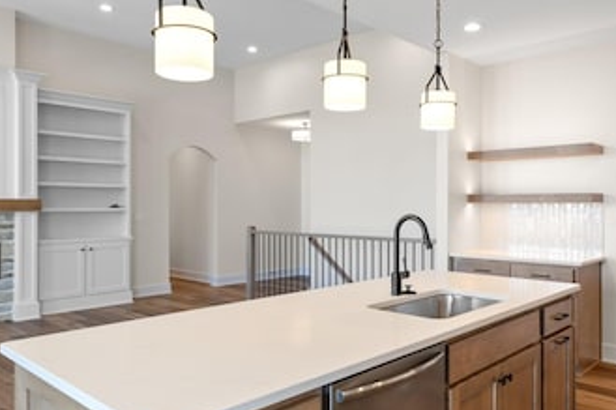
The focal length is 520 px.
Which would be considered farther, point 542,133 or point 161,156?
point 161,156

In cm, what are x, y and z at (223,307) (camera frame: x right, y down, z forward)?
(-35, 43, 219)

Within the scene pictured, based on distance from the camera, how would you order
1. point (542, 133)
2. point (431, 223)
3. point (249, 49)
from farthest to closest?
point (249, 49), point (431, 223), point (542, 133)

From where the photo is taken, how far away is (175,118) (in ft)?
25.3

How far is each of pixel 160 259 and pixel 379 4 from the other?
5.13 m

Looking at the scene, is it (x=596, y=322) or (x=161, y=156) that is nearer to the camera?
(x=596, y=322)

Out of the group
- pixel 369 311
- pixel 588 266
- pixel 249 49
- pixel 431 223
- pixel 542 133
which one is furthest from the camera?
pixel 249 49

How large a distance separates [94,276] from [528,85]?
5.50 meters

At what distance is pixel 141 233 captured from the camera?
7.37 m

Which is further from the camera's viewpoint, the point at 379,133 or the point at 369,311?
the point at 379,133

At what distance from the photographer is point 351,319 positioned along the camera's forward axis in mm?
1998

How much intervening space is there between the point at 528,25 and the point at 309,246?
3587 millimetres

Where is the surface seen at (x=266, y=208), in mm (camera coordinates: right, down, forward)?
(-698, 65, 9102)

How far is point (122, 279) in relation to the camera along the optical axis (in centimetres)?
691

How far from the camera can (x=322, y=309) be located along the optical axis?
2.16 m

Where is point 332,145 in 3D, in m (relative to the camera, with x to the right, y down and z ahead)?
(0.34, -0.79, 6.88)

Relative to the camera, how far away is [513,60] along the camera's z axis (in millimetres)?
5021

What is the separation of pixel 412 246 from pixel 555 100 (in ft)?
6.98

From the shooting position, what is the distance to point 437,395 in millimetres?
1764

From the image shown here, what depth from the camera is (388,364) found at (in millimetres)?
1584

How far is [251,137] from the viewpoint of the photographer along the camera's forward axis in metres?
8.79

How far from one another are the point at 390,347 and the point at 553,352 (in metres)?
1.38

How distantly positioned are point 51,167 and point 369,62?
4.19 m
